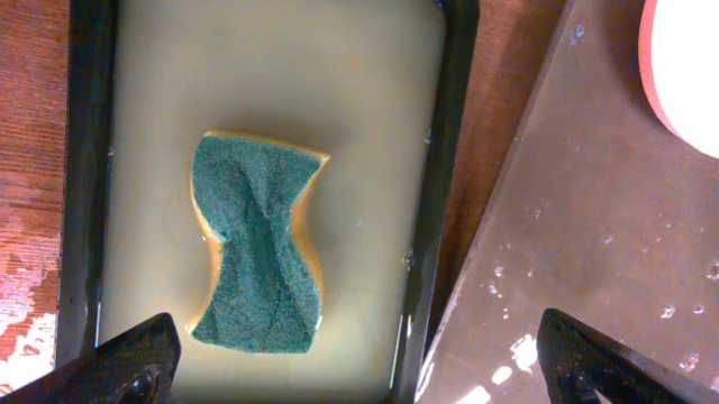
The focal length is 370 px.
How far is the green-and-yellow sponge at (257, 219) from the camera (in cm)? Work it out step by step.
True span ≈ 11.4 cm
Edges: (252, 352), (261, 139)
Span in the image = √((261 - 252)² + (352 - 139)²) = 213 px
Distance from the camera = focal length · true span / span in the image = 370 · 11.4 / 213 = 19.8 cm
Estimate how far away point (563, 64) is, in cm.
24.7
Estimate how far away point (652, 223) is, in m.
0.274
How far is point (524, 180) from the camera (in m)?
0.252
